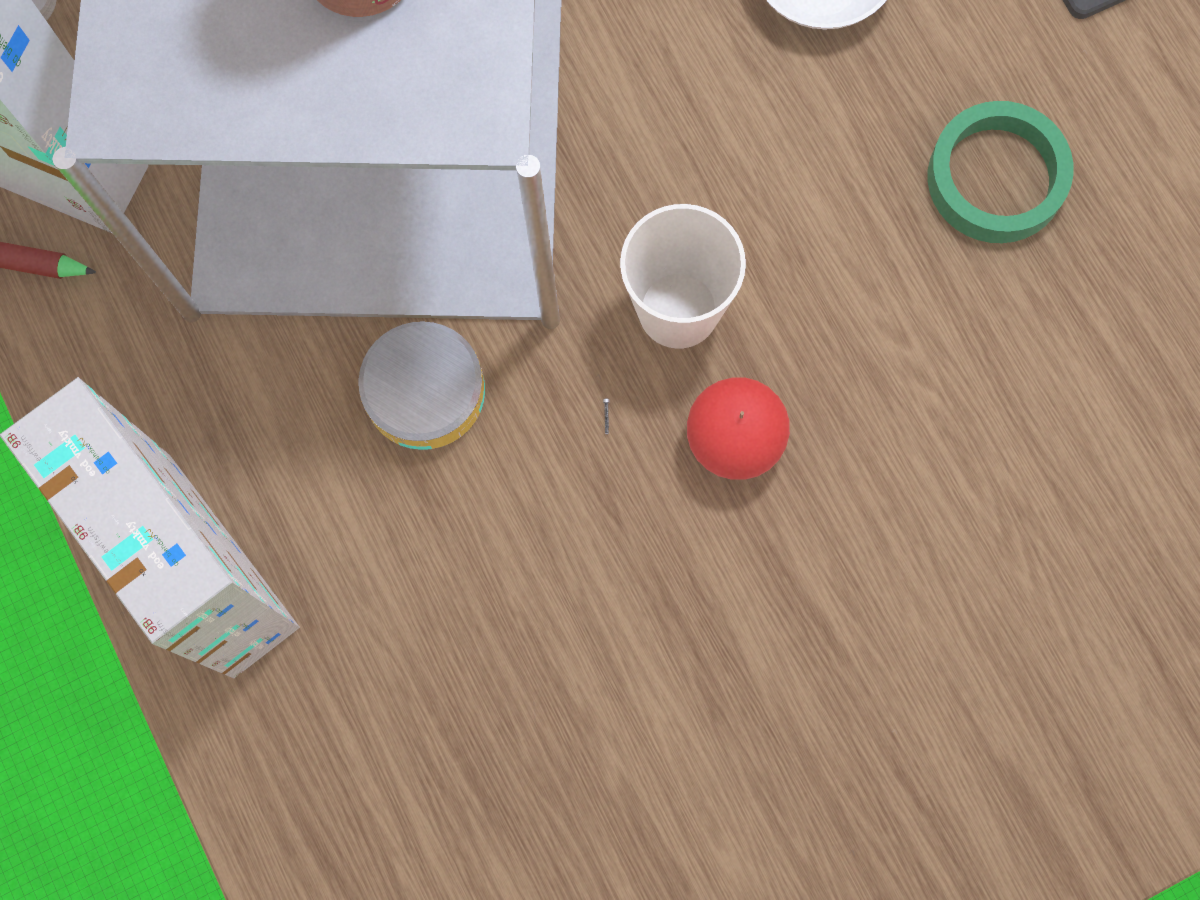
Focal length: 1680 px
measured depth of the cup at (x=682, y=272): 1198 mm
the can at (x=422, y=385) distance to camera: 1153 mm
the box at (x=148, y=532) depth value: 960 mm
